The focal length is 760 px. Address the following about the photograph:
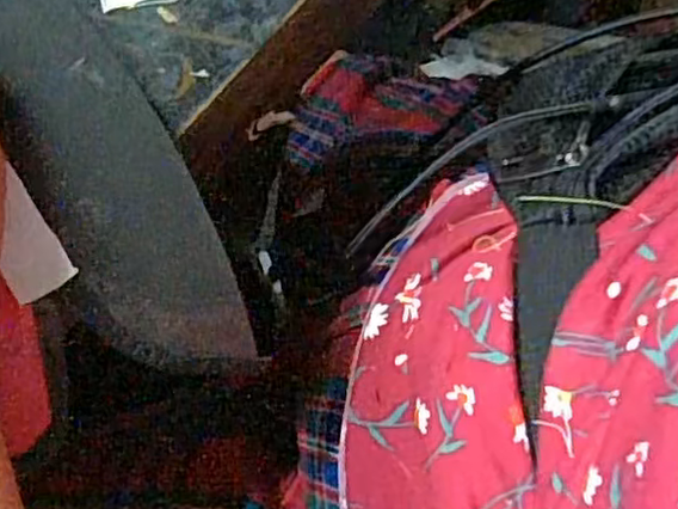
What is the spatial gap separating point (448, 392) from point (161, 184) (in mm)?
135

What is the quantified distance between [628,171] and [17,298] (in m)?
0.24

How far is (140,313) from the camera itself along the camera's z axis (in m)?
0.24

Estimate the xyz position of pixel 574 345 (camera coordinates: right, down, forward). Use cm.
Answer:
(8.0, 3.2, 28.7)

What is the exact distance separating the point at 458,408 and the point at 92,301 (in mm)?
143

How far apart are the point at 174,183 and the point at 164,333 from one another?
51 mm

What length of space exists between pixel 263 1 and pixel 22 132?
10.1 cm

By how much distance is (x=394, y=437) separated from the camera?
0.32 metres

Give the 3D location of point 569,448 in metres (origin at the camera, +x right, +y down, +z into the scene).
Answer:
(0.073, 0.064, 0.269)

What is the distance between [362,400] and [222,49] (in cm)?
15.6

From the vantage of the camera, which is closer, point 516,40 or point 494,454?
point 494,454

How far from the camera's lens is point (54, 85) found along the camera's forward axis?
0.24 metres

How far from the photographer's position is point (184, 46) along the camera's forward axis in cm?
26.7

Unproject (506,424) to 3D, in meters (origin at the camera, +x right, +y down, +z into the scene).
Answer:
(0.058, 0.061, 0.291)

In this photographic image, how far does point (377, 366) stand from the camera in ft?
1.07

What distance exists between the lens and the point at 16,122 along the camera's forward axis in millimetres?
230

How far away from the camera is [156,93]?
26.0 cm

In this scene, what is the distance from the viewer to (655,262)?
288mm

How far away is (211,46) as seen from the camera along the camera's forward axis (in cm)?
26.8
